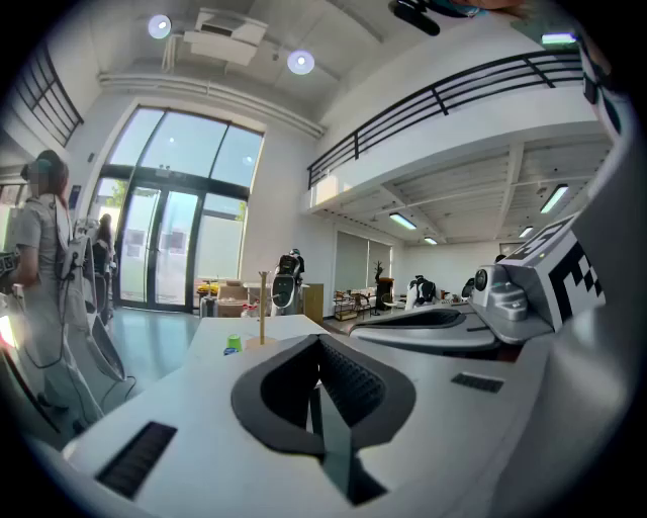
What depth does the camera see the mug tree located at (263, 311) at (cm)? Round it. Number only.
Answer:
61
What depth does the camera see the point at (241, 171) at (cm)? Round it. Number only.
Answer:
297
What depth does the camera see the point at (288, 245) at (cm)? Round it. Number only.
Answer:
342
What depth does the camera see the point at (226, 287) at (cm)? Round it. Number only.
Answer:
232
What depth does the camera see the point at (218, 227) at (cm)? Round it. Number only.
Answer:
278
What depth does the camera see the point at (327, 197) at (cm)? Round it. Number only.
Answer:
270
